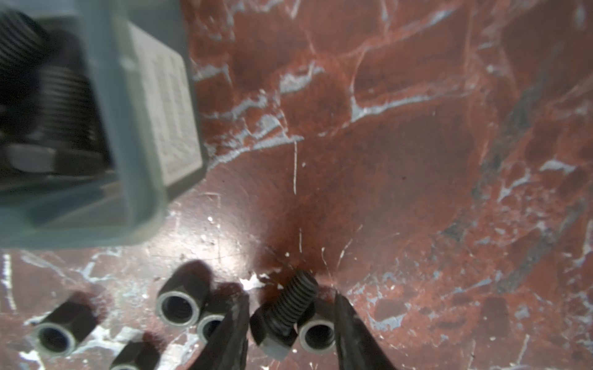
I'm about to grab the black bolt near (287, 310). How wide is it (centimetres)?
1.3cm

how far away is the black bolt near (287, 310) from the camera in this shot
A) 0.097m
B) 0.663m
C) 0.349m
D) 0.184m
A

